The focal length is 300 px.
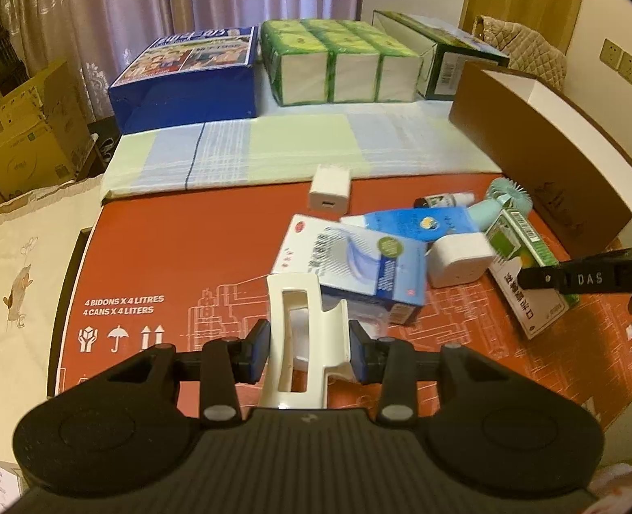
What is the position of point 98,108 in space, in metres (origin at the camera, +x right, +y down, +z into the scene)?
(-1.190, -0.811, 1.194)

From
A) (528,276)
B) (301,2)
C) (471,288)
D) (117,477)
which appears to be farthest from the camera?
(301,2)

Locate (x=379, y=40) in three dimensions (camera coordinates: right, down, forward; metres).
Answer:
(0.116, -0.384, 0.432)

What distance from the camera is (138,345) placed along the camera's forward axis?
218 mm

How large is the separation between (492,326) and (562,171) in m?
0.228

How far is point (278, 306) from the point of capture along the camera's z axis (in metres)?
0.152

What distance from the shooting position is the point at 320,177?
31.6 cm

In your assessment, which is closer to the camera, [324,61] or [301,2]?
[324,61]

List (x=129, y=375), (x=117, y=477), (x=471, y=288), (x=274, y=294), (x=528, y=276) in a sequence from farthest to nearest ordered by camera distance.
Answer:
(x=471, y=288), (x=528, y=276), (x=274, y=294), (x=129, y=375), (x=117, y=477)

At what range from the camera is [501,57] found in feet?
1.395

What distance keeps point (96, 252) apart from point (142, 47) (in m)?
1.391

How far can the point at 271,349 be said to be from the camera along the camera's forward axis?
139 millimetres

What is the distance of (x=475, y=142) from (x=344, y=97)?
0.228 metres

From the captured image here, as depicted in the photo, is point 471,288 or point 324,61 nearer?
point 471,288

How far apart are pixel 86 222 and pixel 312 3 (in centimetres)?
128.8

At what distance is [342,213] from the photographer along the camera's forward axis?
31.6cm

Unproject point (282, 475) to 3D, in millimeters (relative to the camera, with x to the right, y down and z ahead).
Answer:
(-6, 39, 44)

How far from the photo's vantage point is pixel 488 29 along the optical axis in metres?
0.509

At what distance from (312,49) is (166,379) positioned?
46.1 cm

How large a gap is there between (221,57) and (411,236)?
366mm

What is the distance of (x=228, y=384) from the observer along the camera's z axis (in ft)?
0.239

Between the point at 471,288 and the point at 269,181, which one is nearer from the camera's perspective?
the point at 471,288

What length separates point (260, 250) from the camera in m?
0.284
